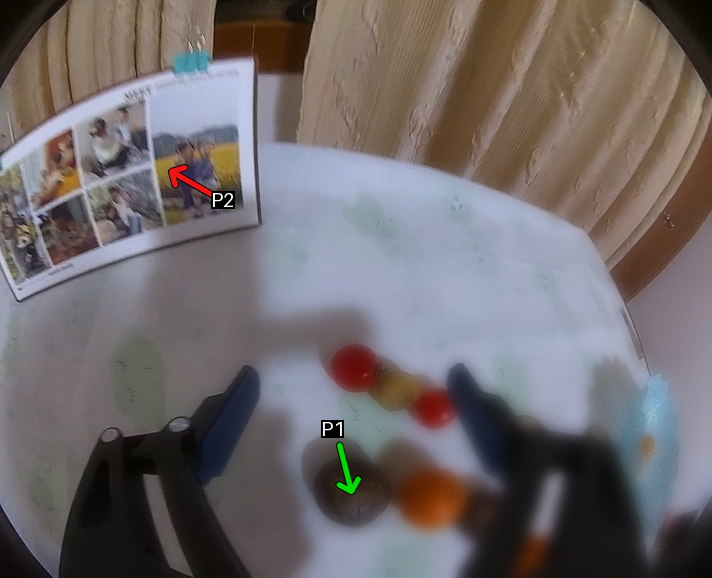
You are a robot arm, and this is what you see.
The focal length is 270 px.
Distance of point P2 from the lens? Roughly 15.6 cm
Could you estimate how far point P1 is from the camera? Roughly 11.0 cm
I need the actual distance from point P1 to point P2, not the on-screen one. Roughly 23.7 cm
